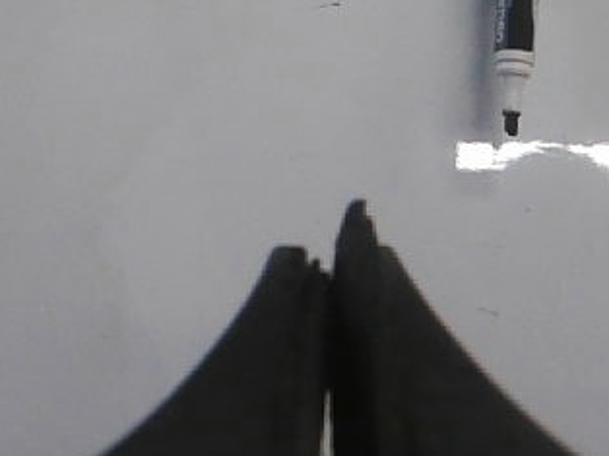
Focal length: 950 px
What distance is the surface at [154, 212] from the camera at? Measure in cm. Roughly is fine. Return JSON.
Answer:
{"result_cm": 38}
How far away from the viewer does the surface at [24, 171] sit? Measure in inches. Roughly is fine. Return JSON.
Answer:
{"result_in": 15}
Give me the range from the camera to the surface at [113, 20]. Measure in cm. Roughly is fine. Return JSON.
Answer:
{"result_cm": 38}
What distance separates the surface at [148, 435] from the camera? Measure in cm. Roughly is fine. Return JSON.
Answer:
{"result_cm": 8}
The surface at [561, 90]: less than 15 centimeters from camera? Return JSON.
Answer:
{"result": false}
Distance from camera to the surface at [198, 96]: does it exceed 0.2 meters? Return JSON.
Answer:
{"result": true}
